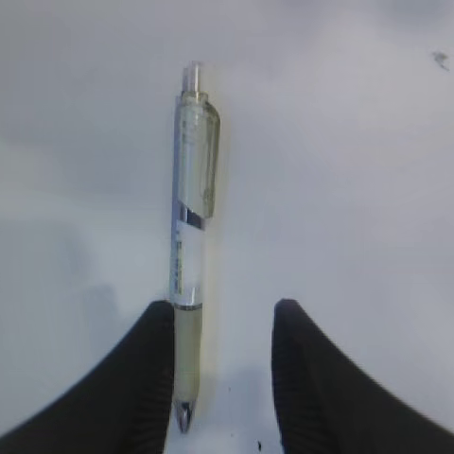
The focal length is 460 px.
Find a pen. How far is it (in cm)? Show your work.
Pixel: (189, 247)
Edges: (187, 430), (199, 64)
Apparent span = sqrt((199 - 187)^2 + (430 - 64)^2) = 366 px
Actual span: about 14.9 cm
Depth = focal length * actual span / apparent span = 460 * 14.9 / 366 = 18.7 cm
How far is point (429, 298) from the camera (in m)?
0.195
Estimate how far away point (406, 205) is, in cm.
19.1
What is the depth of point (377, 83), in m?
0.185
